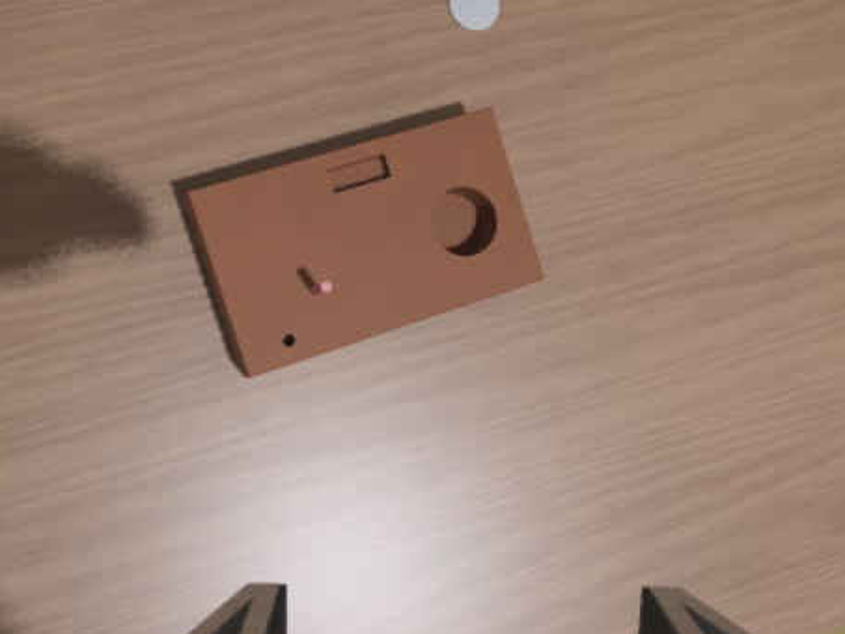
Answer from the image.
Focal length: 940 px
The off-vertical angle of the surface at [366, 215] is 90 degrees.
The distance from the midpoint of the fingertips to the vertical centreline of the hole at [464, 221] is 0.133 m.
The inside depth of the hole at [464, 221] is 0.020 m.
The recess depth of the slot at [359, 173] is 0.008 m.
